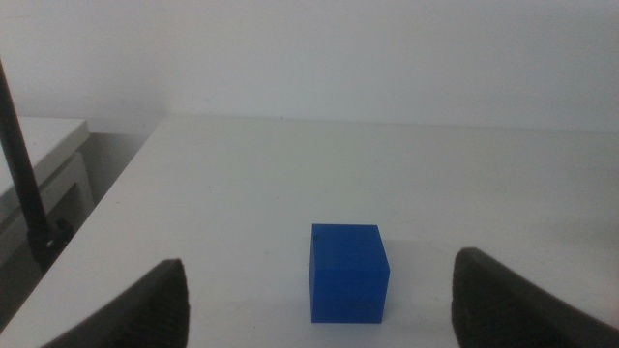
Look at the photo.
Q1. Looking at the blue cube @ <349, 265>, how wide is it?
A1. 5.3 cm

